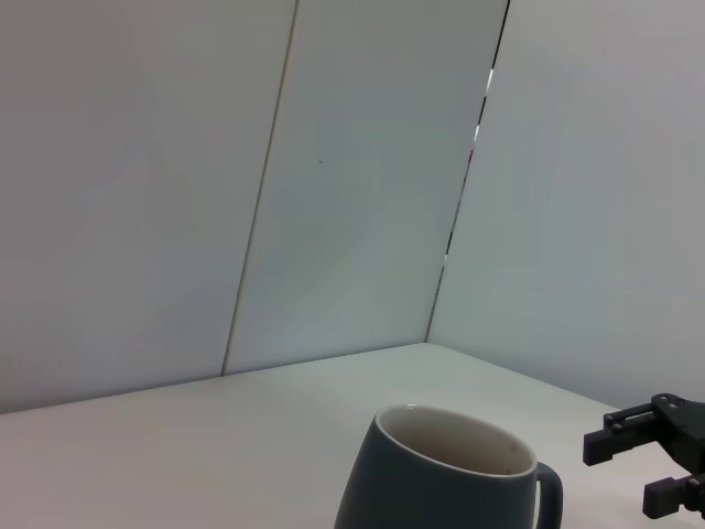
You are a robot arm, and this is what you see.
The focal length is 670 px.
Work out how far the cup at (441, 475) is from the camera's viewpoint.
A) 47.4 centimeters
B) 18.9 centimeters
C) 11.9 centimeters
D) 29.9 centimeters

D

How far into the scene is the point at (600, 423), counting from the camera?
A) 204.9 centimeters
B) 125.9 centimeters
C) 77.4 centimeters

C

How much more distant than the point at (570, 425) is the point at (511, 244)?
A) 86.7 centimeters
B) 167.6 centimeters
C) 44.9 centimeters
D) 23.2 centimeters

D

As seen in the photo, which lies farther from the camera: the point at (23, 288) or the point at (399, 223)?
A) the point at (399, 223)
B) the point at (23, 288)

A

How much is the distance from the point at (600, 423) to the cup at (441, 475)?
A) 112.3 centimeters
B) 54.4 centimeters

B

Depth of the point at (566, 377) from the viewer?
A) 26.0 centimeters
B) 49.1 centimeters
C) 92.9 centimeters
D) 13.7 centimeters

C

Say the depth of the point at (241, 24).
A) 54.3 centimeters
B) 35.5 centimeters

A

